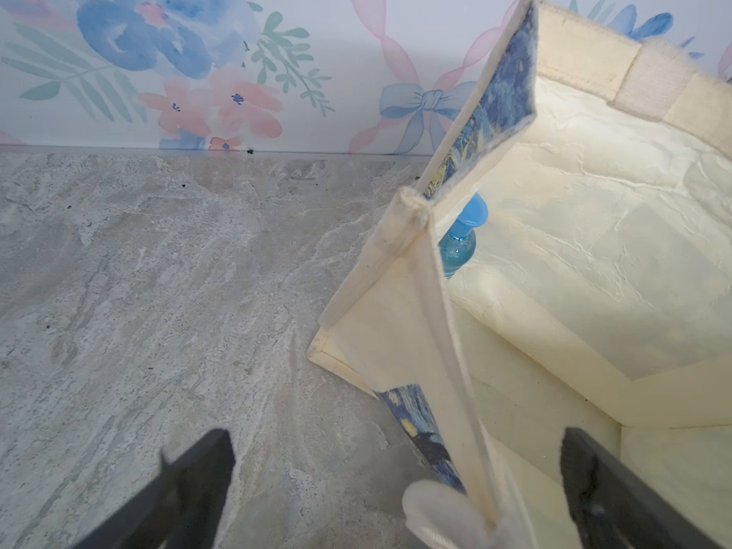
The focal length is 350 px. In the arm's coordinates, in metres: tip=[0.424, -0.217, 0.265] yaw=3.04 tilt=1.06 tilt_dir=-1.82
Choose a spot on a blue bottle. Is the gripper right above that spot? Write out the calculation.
Blue bottle: pixel (458, 243)
Spot straight below the gripper: (323, 471)
Gap right in the image ≈ 0.078 m
Gap up in the image ≈ 0.141 m
Image right, in the arm's axes = (cos(yaw), sin(yaw)) = (cos(3.04), sin(3.04)) = (-0.995, 0.101)
Image up, in the arm's axes = (-sin(yaw), cos(yaw)) = (-0.101, -0.995)
Move = gap right * image right + gap up * image up = 0.078 * (-0.995, 0.101) + 0.141 * (-0.101, -0.995) = (-0.092, -0.132) m
Target = tip + move = (0.424, -0.217) + (-0.092, -0.132) = (0.332, -0.349) m
Distance to move = sqrt((-0.092)^2 + (-0.132)^2) = 0.161 m
Lined up (within 0.02 m)? 0.161 >= 0.02, so no
